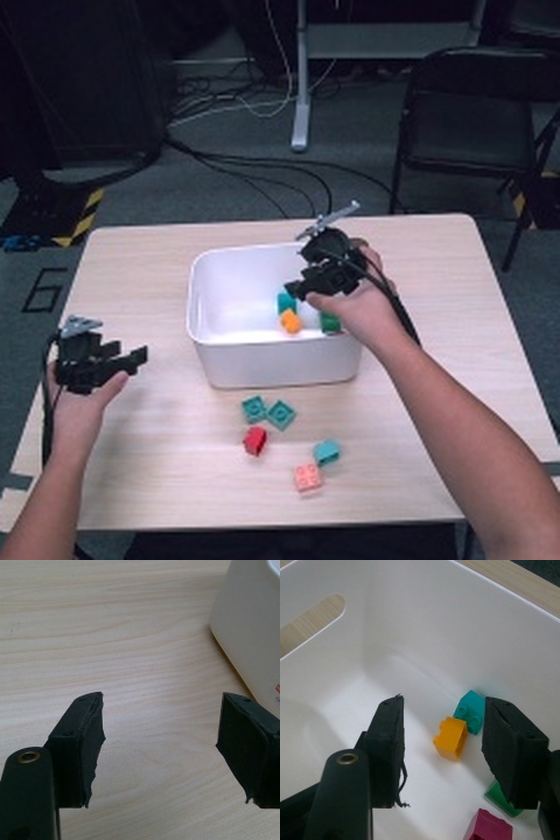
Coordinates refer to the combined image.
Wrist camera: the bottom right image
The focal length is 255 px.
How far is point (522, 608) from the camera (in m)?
0.15
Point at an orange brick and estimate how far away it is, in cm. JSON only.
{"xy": [452, 737], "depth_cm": 22.7}
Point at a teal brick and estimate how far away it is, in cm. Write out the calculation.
Pixel: (470, 711)
Edge pixels: (466, 722), (480, 695)
Size in pixels = √((480 - 466)² + (722 - 695)²) = 30 px
Actual size ≈ 3.0 cm
Distance = focal length · actual size / size in pixels = 255 · 3.0 / 30 = 25.5 cm
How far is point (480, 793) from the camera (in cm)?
23.9
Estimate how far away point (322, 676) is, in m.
0.26
